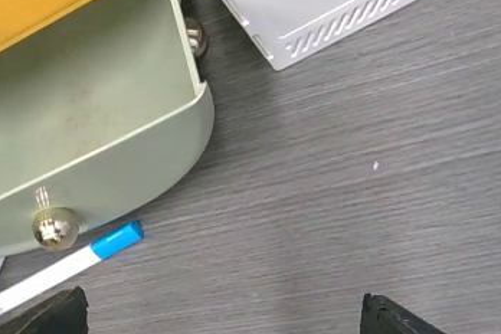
Which half of a non-mirrored copy of this photo contains the part of the grey-green bottom drawer near (91,114), right or left?
left
Would the test x < width / 2 evaluate to true for the grey-green bottom drawer near (91,114)?
yes
